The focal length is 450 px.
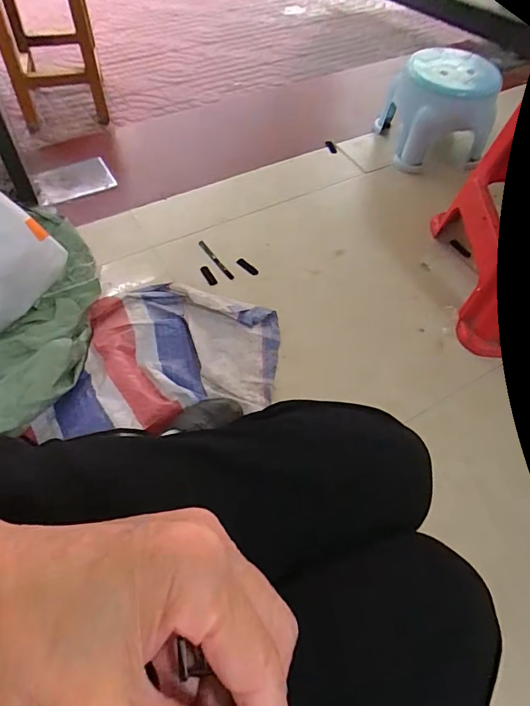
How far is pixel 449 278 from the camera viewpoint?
3.199 feet

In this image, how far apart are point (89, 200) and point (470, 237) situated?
87.5 cm

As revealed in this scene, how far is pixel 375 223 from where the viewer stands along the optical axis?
1.065 m

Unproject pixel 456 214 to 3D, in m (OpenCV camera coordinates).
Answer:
(0.447, -0.322, 1.046)

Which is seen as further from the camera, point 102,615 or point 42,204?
point 42,204

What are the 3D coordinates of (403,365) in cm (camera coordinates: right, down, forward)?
(26.8, 2.5, 86.9)

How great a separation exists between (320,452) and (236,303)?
24.11 inches

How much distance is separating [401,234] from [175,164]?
920mm

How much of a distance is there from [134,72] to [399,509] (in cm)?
180.6

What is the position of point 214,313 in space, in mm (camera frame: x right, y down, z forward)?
(-98, -76, 869)

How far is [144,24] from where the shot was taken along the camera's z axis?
1.613 m

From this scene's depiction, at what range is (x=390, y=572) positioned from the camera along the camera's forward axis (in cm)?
27.9

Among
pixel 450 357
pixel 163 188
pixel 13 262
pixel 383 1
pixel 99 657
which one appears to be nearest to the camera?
pixel 99 657

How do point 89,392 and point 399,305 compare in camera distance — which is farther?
point 399,305

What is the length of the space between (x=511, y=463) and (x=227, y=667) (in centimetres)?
74.1

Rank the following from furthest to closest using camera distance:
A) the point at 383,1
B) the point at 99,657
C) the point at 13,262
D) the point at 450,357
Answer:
the point at 383,1 > the point at 450,357 > the point at 13,262 > the point at 99,657

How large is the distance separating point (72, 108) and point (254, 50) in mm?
804

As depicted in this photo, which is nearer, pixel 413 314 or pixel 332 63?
pixel 413 314

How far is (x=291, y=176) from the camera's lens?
1.153 meters

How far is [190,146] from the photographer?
152.9 cm

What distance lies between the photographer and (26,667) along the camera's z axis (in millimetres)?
124

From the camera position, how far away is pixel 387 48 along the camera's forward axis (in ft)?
6.243

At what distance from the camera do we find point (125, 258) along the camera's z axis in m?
0.955
